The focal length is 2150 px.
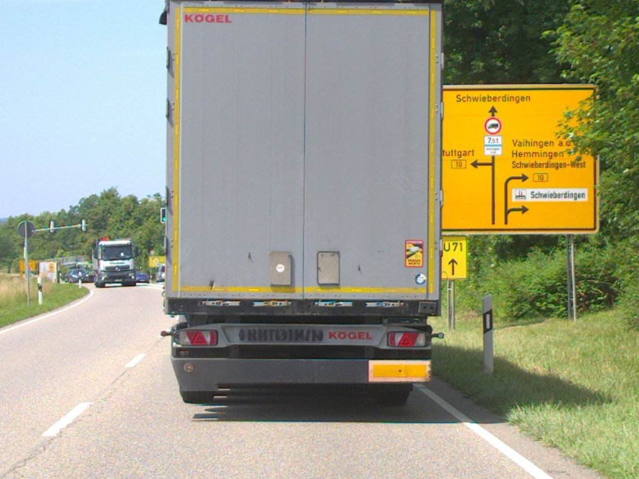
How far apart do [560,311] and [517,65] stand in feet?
24.3

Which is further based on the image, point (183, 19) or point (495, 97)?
point (495, 97)

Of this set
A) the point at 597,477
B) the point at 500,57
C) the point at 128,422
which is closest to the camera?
the point at 597,477

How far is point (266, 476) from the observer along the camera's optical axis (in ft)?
49.6

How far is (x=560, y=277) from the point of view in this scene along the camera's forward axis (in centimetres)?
4608

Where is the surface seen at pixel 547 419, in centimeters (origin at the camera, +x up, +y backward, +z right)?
(-163, -1970, 209)

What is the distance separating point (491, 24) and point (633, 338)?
1558 cm

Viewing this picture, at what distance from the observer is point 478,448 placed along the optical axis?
17.7 meters

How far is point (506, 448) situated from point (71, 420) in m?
4.54

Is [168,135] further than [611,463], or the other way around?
[168,135]

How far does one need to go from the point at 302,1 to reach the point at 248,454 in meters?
4.32

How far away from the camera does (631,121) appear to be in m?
35.4

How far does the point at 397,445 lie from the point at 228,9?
417 cm

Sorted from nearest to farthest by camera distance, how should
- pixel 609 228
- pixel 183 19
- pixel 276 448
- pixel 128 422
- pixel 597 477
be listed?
1. pixel 597 477
2. pixel 276 448
3. pixel 183 19
4. pixel 128 422
5. pixel 609 228

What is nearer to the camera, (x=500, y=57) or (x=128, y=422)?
(x=128, y=422)

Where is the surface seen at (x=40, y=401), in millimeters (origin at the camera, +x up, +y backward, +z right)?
(-1770, -23596, -3074)

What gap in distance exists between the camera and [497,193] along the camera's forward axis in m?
44.0

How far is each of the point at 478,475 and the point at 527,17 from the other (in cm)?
3917

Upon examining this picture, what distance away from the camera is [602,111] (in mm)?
43909

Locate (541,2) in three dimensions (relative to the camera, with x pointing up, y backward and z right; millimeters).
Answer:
(5248, -48047, 4940)

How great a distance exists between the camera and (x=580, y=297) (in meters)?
46.0

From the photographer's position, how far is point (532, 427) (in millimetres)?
19778

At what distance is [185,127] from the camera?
18676mm
